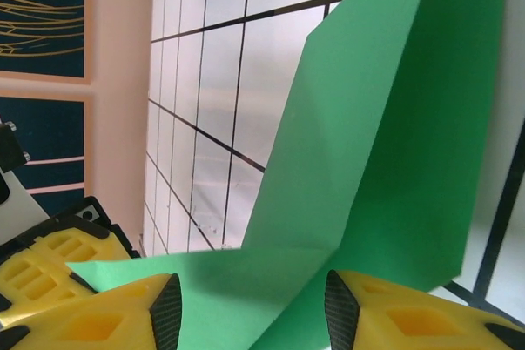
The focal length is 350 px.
Lining my fingers up with the creased bright green paper sheet near (369, 185) takes a sideways move of 2 in to the right.
In this image, the depth of the creased bright green paper sheet near (369, 185) is roughly 5 in.
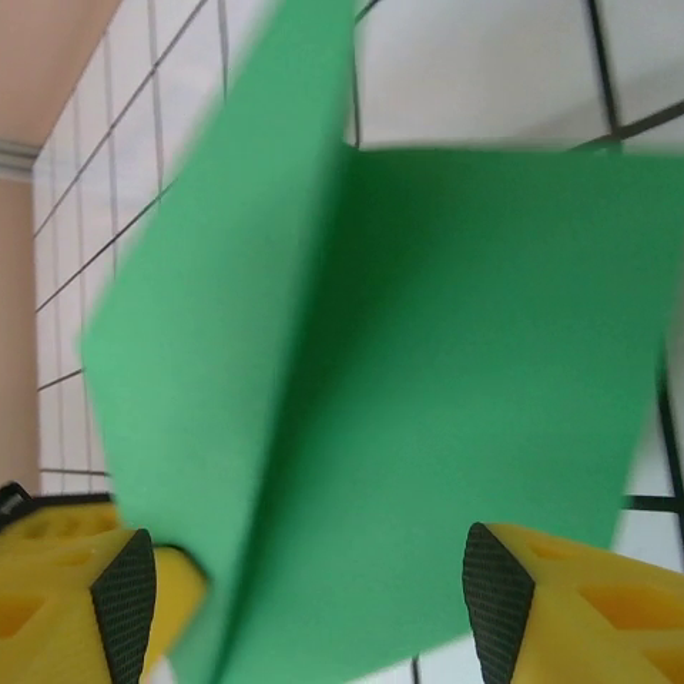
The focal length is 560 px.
In this image, the depth of the creased bright green paper sheet near (356, 355) is roughly 5 in.
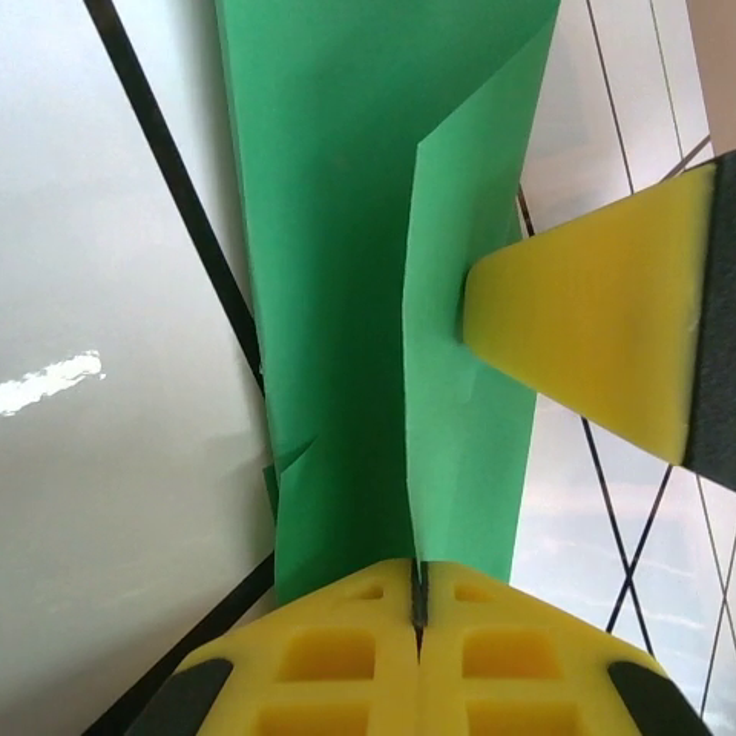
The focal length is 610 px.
In this image, the depth of the green sheet near (338, 83) is roughly 4 in.
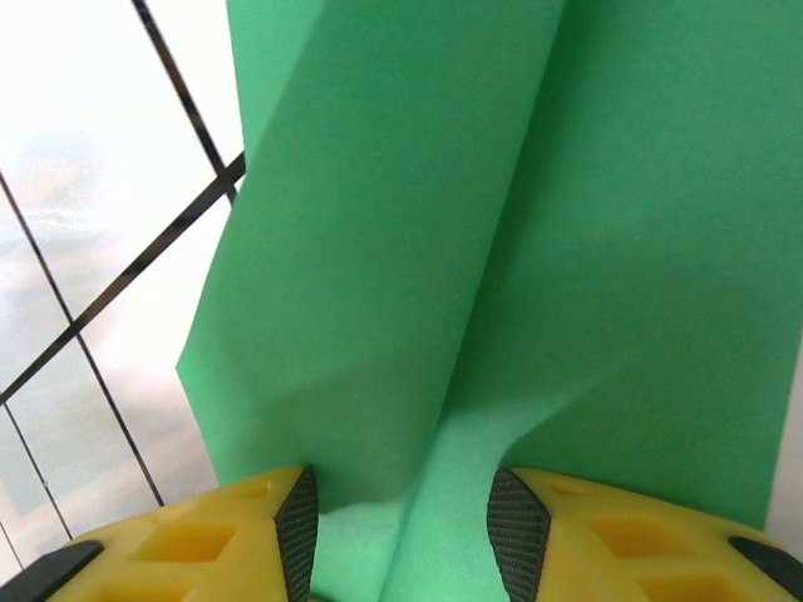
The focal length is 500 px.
In this image, the depth of the green sheet near (453, 289) is roughly 3 in.
